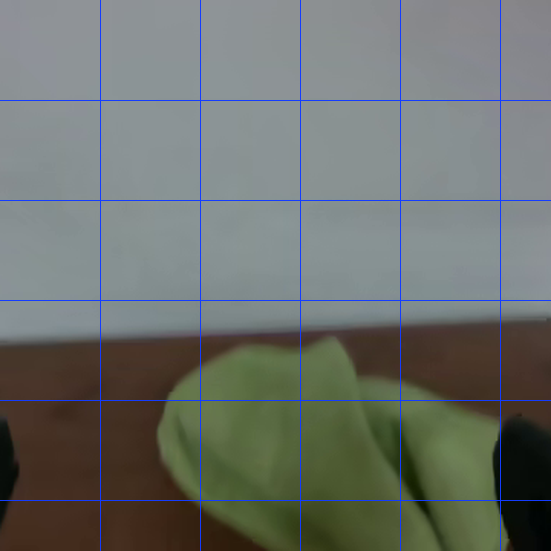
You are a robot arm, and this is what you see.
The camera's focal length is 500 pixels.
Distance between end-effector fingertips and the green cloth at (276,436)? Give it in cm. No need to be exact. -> 26 centimetres
